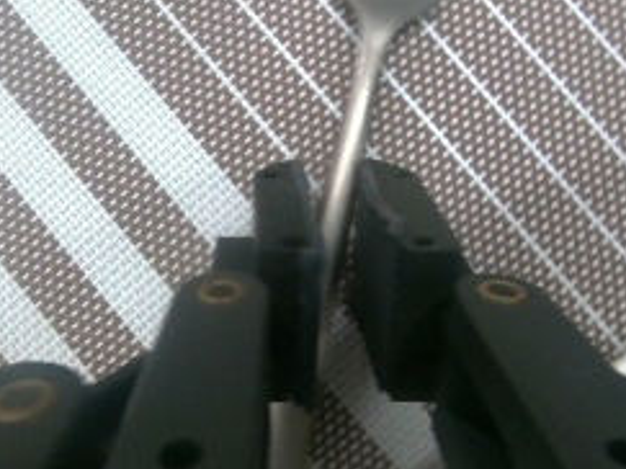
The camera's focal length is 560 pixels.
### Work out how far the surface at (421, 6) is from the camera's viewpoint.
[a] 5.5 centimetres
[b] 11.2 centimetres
b

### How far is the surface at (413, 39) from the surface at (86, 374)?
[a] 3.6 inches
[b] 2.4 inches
a

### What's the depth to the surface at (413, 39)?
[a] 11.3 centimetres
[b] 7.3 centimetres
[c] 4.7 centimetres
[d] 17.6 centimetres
a

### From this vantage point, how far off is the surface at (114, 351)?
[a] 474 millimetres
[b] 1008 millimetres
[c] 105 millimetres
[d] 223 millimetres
c

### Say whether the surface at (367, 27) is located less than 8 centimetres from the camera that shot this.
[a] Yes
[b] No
b

